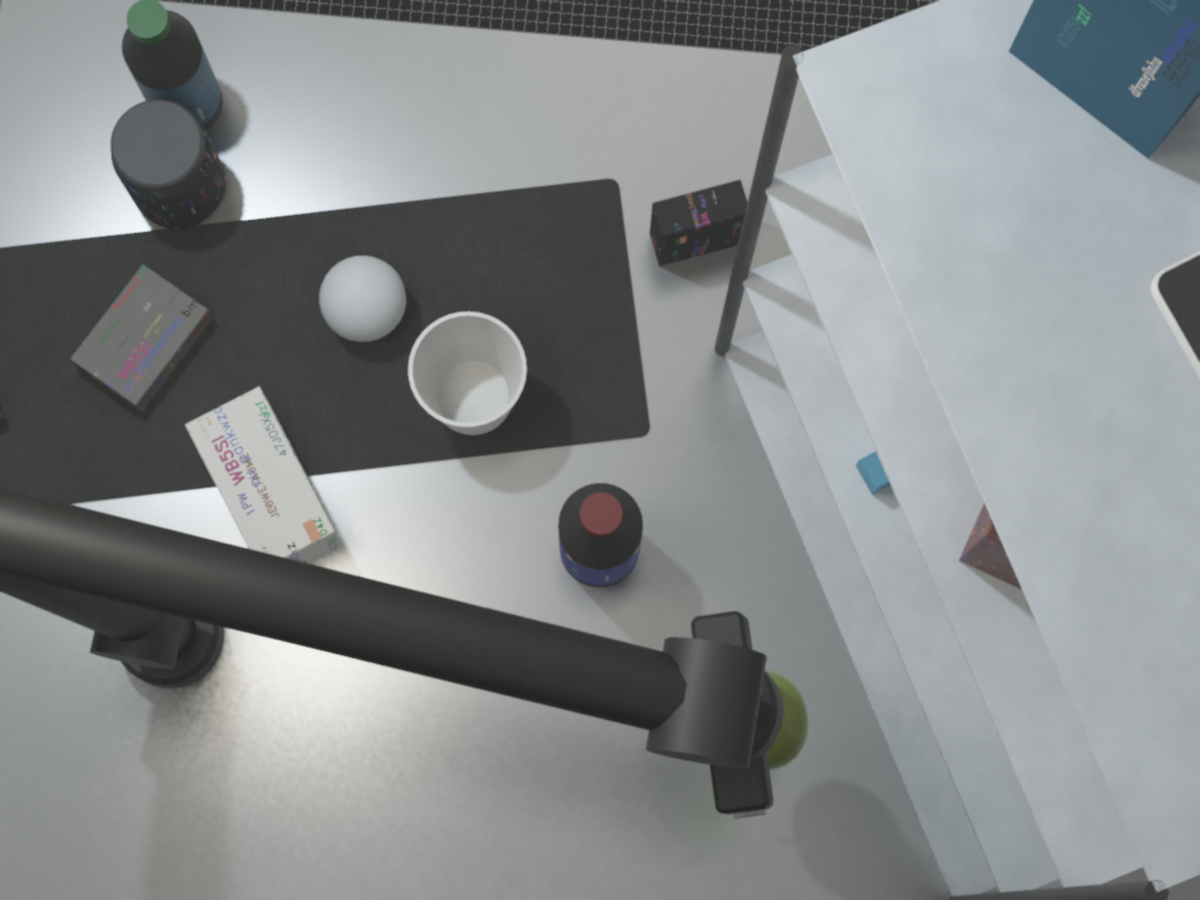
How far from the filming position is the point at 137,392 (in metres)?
1.823

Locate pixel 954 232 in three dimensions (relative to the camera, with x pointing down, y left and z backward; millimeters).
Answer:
(-112, -182, -1218)

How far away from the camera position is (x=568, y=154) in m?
1.894

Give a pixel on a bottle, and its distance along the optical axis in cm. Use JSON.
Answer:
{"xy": [170, 61], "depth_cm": 175.9}

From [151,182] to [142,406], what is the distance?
180mm

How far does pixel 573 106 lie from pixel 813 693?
0.506 meters

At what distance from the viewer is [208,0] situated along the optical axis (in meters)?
2.561

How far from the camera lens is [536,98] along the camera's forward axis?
1.903 m

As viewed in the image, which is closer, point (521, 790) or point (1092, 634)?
point (1092, 634)

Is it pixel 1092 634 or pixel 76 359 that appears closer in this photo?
pixel 1092 634

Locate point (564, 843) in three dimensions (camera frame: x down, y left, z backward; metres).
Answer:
(0.297, 0.027, -1.787)

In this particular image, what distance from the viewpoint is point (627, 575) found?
1.822m

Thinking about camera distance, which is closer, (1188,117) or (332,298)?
(1188,117)

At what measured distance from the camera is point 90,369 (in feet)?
5.993

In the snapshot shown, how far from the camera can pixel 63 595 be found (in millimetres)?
1500

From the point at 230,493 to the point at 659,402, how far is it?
341 millimetres

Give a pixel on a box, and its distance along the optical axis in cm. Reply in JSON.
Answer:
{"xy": [263, 480], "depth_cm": 176.9}

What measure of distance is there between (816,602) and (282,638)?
0.592m

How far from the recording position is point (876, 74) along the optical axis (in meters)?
1.234
